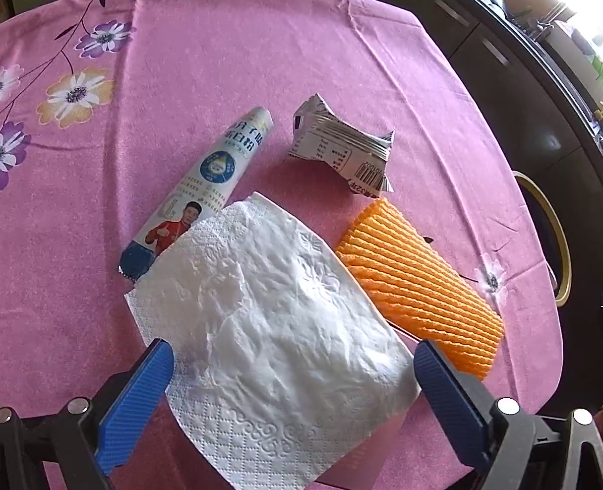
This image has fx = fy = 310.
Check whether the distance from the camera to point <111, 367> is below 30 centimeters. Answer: yep
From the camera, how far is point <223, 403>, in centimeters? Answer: around 9.5 centimeters
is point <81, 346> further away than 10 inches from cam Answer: nope
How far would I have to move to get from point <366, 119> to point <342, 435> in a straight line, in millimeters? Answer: around 242 millimeters
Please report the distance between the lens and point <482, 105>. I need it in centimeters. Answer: around 67.4 centimeters
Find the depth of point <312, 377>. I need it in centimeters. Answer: around 10.3 centimeters
